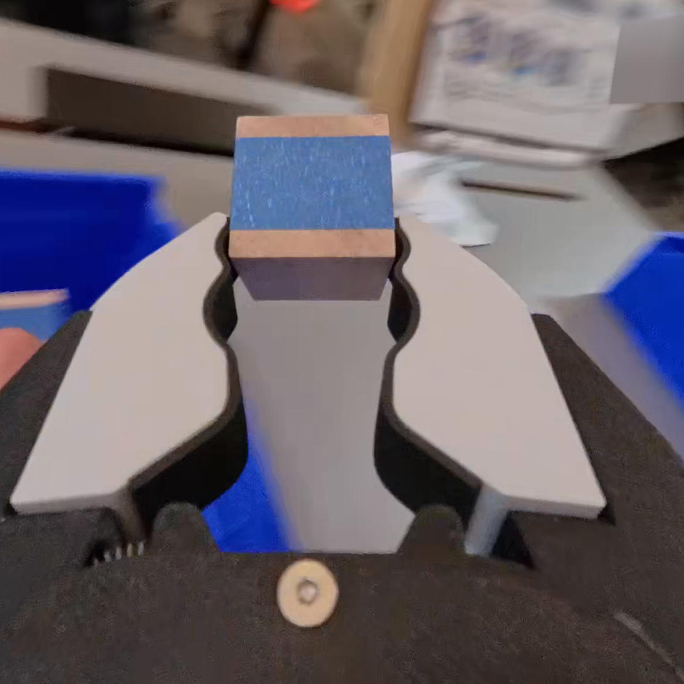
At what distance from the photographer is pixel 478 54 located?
358mm

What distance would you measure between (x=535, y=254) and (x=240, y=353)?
0.45m

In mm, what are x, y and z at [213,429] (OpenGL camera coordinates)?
(-18, -11, -73)

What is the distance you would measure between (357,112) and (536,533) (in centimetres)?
68.4

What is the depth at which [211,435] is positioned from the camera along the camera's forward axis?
0.07 metres

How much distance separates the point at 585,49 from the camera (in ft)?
1.38

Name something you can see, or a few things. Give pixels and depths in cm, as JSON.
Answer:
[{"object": "wooden cube", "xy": [312, 206], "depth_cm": 11.4}]

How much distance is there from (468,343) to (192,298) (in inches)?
2.00

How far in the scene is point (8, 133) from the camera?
1.205 ft

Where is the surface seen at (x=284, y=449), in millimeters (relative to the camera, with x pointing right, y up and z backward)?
(-39, -64, -338)

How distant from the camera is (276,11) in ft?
8.20

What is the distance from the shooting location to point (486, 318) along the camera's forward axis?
93 mm

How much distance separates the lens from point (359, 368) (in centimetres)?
40.5

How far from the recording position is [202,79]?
534 millimetres
